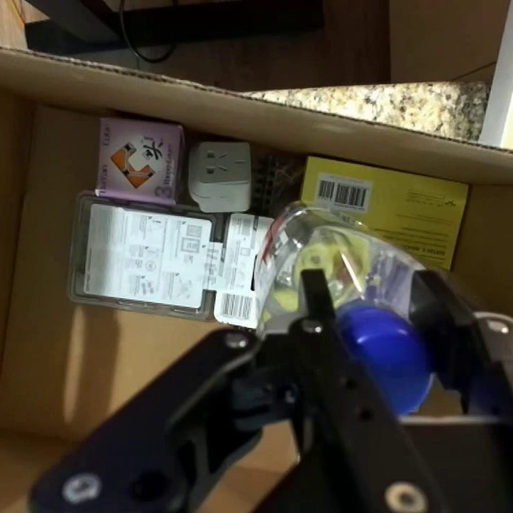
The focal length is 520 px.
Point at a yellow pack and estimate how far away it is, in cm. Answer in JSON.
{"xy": [423, 206], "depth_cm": 44.0}
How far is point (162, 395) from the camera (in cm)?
10.0
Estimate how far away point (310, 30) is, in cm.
118.8
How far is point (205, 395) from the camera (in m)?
0.101
